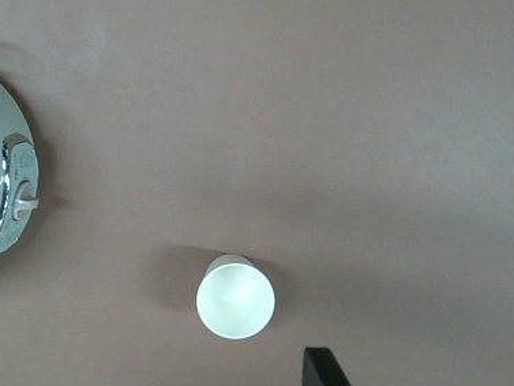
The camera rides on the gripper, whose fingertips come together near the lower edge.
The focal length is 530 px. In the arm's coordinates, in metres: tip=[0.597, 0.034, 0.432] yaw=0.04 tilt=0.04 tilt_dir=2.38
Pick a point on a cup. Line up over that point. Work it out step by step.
Cup: at (235, 293)
Spot straight below the gripper: (183, 208)
Error right in the image ≈ 0.052 m
Error up in the image ≈ -0.076 m
Image right, in the arm's axes = (cos(yaw), sin(yaw)) = (cos(0.04), sin(0.04)) = (0.999, 0.040)
Image up, in the arm's axes = (-sin(yaw), cos(yaw)) = (-0.040, 0.999)
Move = error right × image right + error up × image up = 0.052 × (0.999, 0.040) + (-0.076) × (-0.040, 0.999) = (0.055, -0.074) m
Target = tip + move = (0.597, 0.034) + (0.055, -0.074) = (0.652, -0.040) m
Distance to move = √(0.055² + (-0.074)²) = 0.092 m
Already lined up (within 0.02 m)? 0.092 ≥ 0.02, so no
